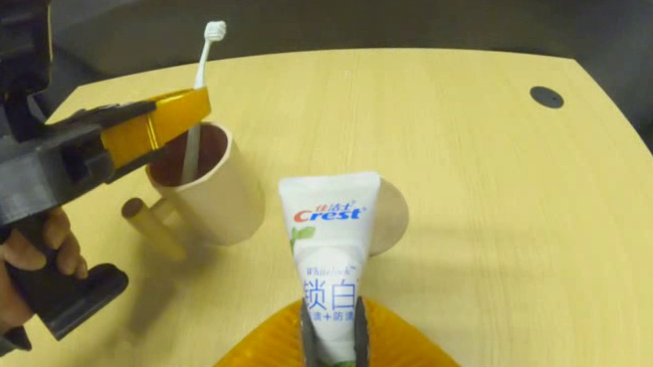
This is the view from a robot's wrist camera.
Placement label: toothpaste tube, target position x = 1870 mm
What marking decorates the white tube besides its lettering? The tube bears a green leaf design.
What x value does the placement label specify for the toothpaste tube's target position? 1870 mm
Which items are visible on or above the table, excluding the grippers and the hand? Toothbrush, mug, toothpaste tube, partly hidden round object
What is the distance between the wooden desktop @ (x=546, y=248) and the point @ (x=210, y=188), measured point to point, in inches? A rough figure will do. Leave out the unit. 12
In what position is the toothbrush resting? Upright, leaning slightly, head up
